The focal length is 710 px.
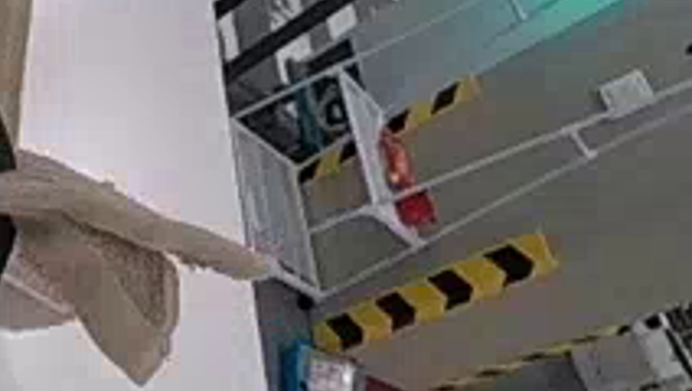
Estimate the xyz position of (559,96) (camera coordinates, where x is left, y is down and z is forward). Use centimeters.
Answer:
(-64.2, -30.4, 225.8)

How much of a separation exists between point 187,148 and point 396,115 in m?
2.040

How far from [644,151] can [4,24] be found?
6.313ft

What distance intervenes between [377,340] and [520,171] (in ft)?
2.311

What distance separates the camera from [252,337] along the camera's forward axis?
51.1 centimetres

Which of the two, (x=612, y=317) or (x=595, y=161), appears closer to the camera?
(x=595, y=161)

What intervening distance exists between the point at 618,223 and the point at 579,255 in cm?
15.0

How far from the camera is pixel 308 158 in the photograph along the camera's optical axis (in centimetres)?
275.0

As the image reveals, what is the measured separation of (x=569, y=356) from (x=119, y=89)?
640.0 cm

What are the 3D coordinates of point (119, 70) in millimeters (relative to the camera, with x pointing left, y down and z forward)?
(172, -95, 519)

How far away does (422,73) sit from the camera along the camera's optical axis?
8.454 feet

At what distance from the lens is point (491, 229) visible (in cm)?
218.4

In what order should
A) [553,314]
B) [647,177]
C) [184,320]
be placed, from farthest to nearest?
[553,314] > [647,177] > [184,320]

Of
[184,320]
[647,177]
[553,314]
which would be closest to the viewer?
[184,320]

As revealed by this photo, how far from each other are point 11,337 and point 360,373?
1.951 m

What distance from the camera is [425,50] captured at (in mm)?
2609

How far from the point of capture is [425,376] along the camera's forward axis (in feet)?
8.908

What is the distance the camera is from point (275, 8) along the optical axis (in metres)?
3.418

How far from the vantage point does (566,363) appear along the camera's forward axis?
19.771ft

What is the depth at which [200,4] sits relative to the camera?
2.273 ft

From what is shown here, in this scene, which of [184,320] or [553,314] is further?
[553,314]

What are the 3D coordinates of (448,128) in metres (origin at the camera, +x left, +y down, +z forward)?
(-0.333, -0.223, 2.425)

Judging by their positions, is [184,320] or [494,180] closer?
[184,320]
